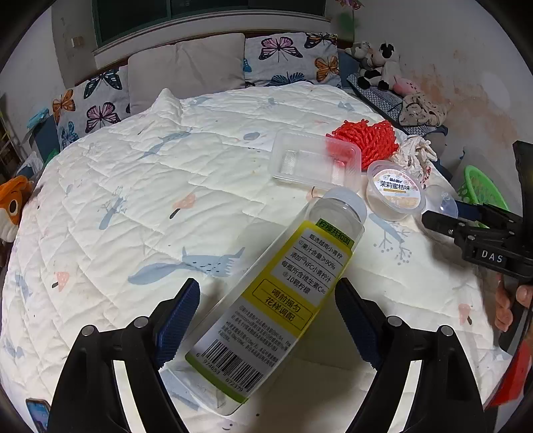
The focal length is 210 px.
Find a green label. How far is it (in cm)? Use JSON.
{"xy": [322, 223], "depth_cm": 11.6}
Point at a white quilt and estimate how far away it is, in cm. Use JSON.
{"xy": [102, 217], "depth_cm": 18.3}
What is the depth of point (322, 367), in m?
0.114
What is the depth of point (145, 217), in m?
0.181
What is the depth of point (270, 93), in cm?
35.5
